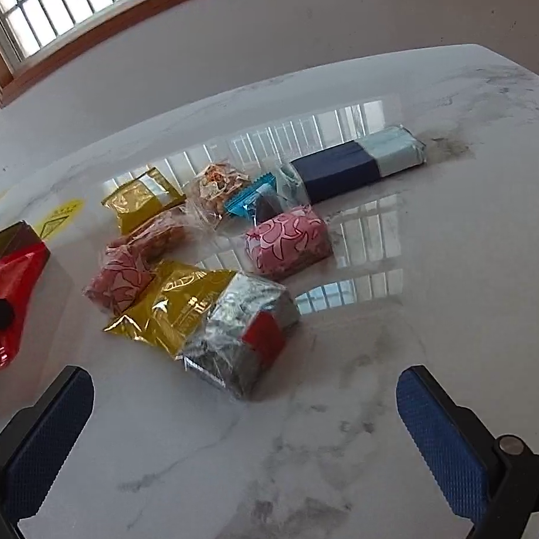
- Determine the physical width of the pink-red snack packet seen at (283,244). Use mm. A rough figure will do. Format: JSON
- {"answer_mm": 49}
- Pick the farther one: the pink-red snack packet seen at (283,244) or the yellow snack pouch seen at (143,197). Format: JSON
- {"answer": "yellow snack pouch"}
